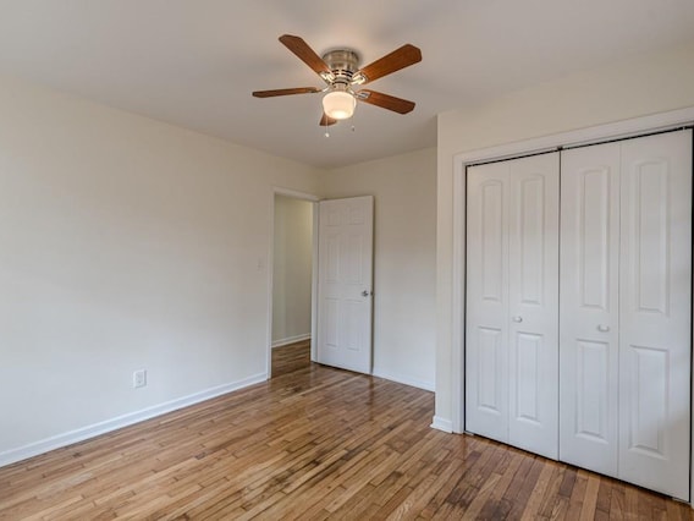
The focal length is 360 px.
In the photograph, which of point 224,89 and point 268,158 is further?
point 268,158

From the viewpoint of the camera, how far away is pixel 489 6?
1.69m

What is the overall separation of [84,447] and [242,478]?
4.14 ft

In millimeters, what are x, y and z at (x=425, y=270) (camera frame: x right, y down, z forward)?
(819, 108, 3811)

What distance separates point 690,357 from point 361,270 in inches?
113

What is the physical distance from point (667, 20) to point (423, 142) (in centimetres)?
198

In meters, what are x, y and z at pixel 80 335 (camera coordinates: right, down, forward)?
(-1.96, 0.55, 2.66)

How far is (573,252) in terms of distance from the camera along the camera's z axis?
2.35 m

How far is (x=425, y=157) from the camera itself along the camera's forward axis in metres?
3.80

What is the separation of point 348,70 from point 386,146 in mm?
1750

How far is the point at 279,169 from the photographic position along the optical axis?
4131 millimetres

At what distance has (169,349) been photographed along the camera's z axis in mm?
3180

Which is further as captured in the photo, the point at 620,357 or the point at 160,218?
the point at 160,218

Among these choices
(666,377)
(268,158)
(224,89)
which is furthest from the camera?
(268,158)

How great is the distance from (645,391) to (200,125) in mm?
3725

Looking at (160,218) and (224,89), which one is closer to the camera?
(224,89)

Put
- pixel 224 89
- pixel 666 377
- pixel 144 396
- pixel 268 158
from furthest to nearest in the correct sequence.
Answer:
pixel 268 158 > pixel 144 396 > pixel 224 89 > pixel 666 377

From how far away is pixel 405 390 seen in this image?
372 cm

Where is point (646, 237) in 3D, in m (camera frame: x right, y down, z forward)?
(1.72, -0.13, 2.10)

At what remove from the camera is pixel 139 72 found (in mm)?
2289

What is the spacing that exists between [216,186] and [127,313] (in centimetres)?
139

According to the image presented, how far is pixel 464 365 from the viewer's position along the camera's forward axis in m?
2.84

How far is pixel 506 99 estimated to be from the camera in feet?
8.49
